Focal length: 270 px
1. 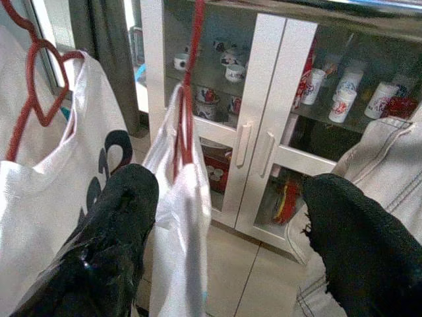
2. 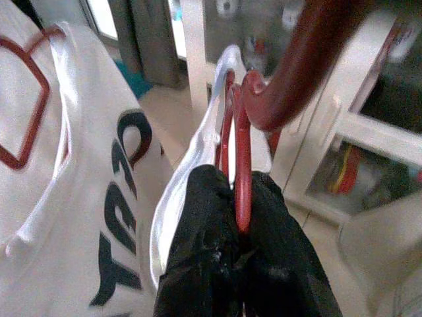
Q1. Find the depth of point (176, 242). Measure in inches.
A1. 2.5

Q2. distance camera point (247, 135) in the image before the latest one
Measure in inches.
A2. 29.8

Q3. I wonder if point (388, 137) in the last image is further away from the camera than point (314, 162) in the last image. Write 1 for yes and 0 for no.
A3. 0

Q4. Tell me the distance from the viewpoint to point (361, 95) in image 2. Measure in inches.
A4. 22.1

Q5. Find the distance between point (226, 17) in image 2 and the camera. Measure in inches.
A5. 27.1

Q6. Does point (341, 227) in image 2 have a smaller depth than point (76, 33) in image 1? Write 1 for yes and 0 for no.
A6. 1

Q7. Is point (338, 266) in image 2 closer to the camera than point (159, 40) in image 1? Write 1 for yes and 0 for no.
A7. 0

